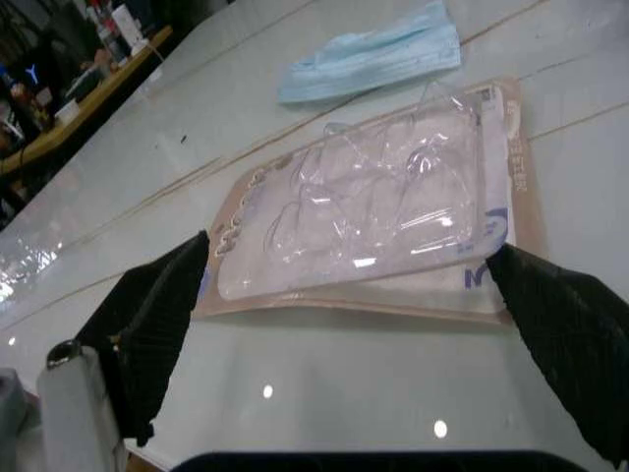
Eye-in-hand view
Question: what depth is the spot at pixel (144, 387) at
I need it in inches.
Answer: Estimated at 2.9 inches.

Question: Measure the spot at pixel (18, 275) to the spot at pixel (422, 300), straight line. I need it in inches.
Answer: Roughly 19.9 inches in a straight line.

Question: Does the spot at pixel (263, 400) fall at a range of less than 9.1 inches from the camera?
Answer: Yes.

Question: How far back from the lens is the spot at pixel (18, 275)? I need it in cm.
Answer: About 40.7 centimeters from the camera.

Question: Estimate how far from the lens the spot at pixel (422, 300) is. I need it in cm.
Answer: I'd say 12.4 centimeters.

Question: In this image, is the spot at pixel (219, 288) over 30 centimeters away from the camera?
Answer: No.

